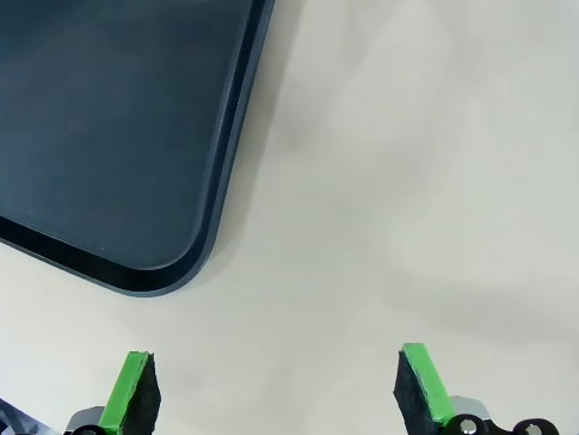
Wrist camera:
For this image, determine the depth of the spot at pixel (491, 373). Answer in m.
I'd say 0.253 metres.
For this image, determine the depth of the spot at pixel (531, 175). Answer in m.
I'd say 0.217 metres.
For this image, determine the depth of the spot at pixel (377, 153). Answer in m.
I'd say 0.229 metres.
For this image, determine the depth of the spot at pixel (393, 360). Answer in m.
I'd say 0.261 metres.
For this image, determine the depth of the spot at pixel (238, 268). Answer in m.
I'd say 0.261 metres.
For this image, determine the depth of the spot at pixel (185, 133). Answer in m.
I'd say 0.241 metres.
